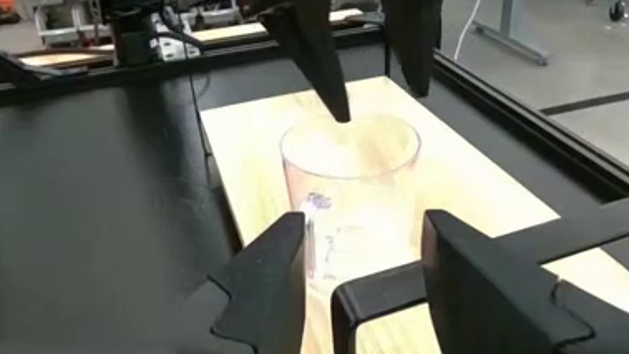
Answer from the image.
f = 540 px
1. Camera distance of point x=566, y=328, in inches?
2.4 in
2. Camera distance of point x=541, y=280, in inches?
2.9 in
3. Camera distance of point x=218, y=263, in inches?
15.6 in
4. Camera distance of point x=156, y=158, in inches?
20.9 in
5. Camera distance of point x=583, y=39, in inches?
122.4 in
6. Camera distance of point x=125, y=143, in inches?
22.0 in
